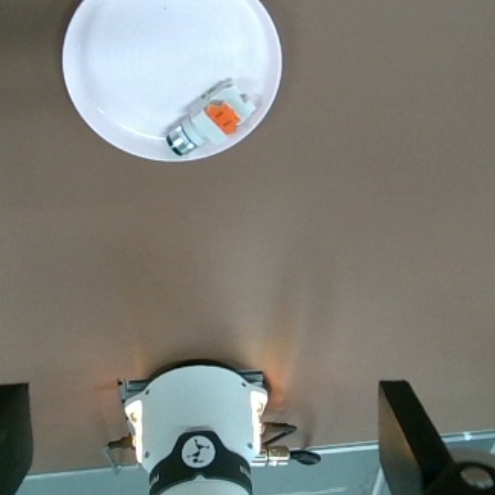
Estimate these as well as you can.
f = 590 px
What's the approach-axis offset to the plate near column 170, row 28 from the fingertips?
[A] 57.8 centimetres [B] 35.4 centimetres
[B]

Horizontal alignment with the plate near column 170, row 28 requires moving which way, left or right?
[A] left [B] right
[A]

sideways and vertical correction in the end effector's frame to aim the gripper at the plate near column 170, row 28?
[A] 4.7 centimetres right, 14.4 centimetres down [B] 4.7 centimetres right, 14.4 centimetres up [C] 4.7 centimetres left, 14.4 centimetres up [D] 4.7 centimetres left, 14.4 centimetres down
[C]

